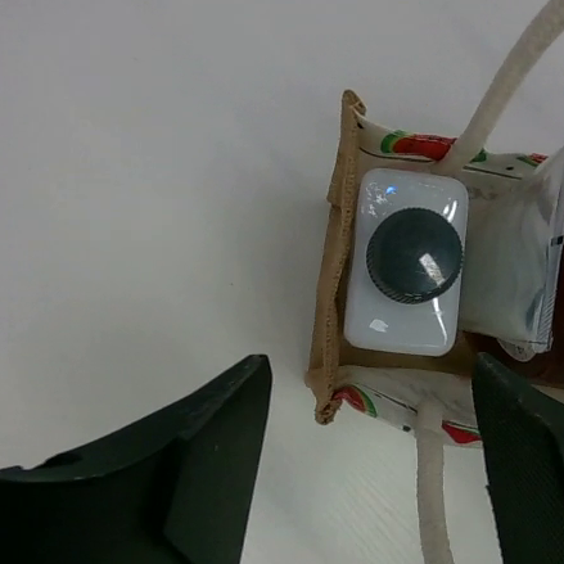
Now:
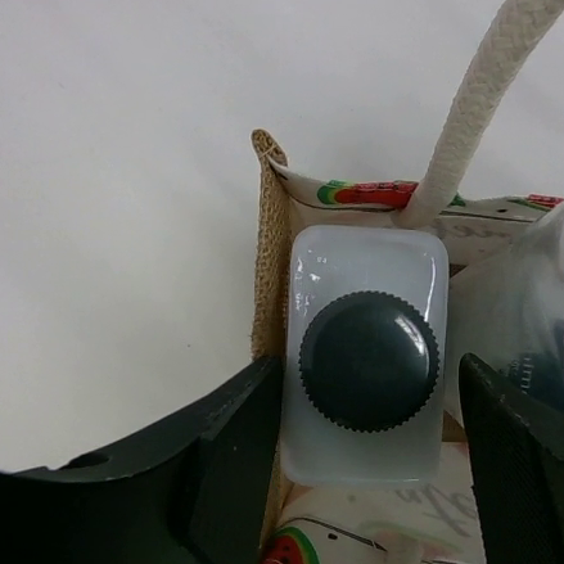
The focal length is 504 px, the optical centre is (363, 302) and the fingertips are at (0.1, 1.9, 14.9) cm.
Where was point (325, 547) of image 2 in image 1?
[375, 398]
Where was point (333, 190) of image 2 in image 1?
[395, 139]
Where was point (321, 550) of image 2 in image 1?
[373, 398]
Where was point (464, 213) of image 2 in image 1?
[482, 170]
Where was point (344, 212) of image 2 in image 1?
[396, 161]
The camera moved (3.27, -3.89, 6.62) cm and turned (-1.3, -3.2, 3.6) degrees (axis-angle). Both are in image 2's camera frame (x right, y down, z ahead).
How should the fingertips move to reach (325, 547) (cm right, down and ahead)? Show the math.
Match in image 1: (375, 398)
Lens distortion: small
Corrected for the turn = (375, 398) rotated by (1.3, 3.2, -3.6) degrees = (409, 385)
Shift in y = 385 - 547 = -162 px
Pixels from centre = 385 - 302 = 83 px
Depth = (focal length * move down - pixels from centre * move ahead) / shift = (504 * (-3.89) - 83 * 6.62) / (-162) = (-1960.56 - 549.46) / (-162) = -2510.02 / (-162) = 15.5 cm
Right of the camera = (x - centre x) * depth / focal length = (325 - 363) * 15.5 / 504 = -1.2 cm
Down from the camera = (y - centre y) * depth / focal length = (547 - 302) * 15.5 / 504 = 7.5 cm
From the fingertips = (right, down, depth) - fingertips = (-1.2, 7.5, 15.5) - (0.1, 1.9, 14.9) = (-1.3, 5.6, 0.6) cm
Between the fingers? no
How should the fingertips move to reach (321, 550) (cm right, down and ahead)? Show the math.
Match in image 1: (373, 398)
Lens distortion: small
Corrected for the turn = (373, 398) rotated by (1.3, 3.2, -3.6) degrees = (407, 385)
Shift in y = 385 - 550 = -165 px
Pixels from centre = 385 - 302 = 83 px
Depth = (focal length * move down - pixels from centre * move ahead) / shift = (504 * (-3.89) - 83 * 6.62) / (-165) = (-1960.56 - 549.46) / (-165) = -2510.02 / (-165) = 15.2 cm
Right of the camera = (x - centre x) * depth / focal length = (321 - 363) * 15.2 / 504 = -1.3 cm
Down from the camera = (y - centre y) * depth / focal length = (550 - 302) * 15.2 / 504 = 7.5 cm
From the fingertips = (right, down, depth) - fingertips = (-1.3, 7.5, 15.2) - (0.1, 1.9, 14.9) = (-1.4, 5.6, 0.3) cm
Between the fingers? no
